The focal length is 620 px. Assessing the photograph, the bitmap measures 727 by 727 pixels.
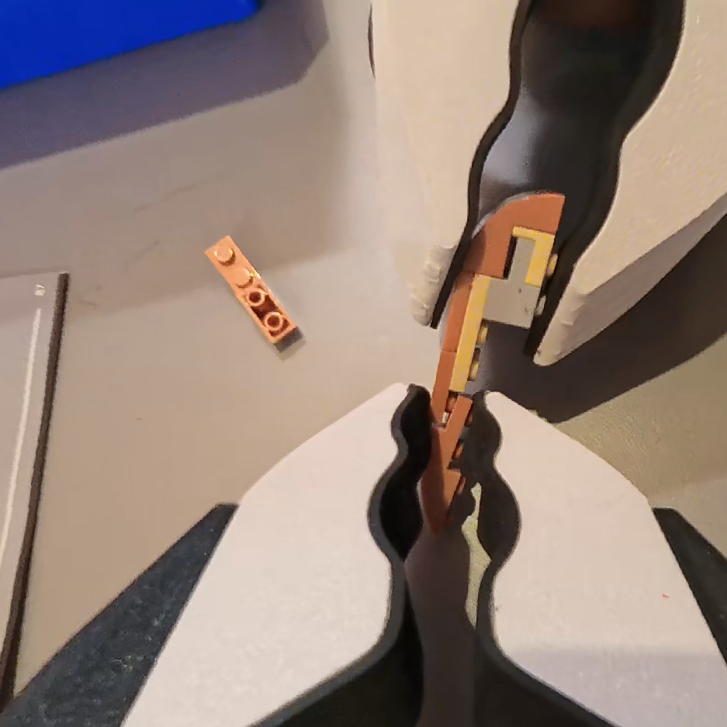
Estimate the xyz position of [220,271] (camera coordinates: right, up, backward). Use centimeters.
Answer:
(-3.7, 2.2, -18.1)

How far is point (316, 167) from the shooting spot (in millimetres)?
196

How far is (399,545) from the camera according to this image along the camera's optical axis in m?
0.10

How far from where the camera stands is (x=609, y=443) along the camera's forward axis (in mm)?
142

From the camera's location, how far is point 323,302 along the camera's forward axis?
7.01 inches

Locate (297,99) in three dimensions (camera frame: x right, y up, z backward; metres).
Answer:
(-0.018, 0.077, -0.207)

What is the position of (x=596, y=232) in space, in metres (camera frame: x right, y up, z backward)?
(0.042, 0.023, -0.112)

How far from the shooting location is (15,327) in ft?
0.65

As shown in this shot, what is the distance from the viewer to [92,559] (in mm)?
167

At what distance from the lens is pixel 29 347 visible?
0.20 meters

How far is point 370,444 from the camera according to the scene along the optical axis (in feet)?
0.35

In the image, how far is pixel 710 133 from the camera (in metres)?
0.10
